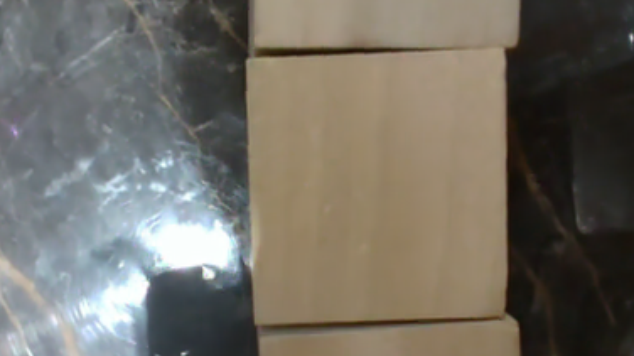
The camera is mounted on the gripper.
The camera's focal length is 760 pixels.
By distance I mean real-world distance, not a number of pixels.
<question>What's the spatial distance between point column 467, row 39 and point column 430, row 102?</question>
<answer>roughly 0.016 m</answer>
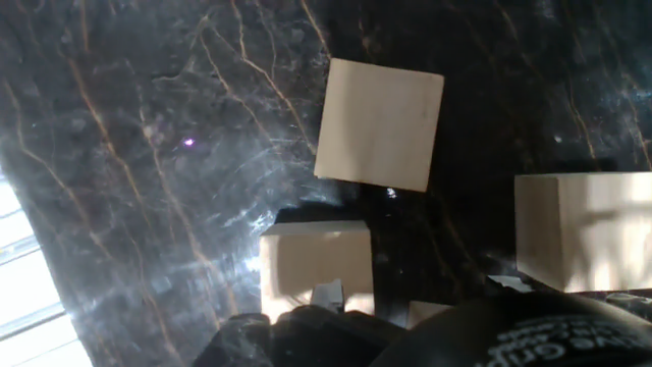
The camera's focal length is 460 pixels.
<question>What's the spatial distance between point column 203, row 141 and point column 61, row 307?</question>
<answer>roughly 0.137 m</answer>
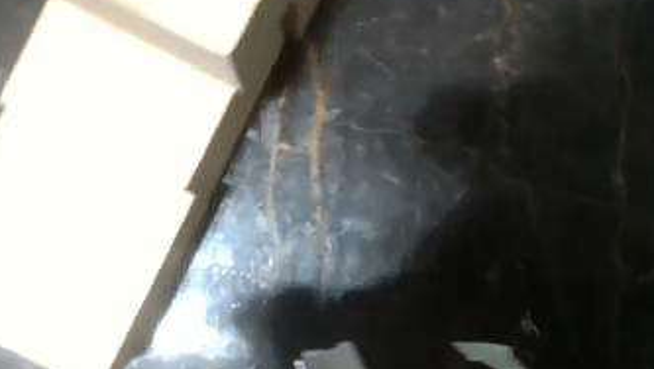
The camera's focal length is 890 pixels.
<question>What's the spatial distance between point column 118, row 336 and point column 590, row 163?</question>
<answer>roughly 0.166 m</answer>
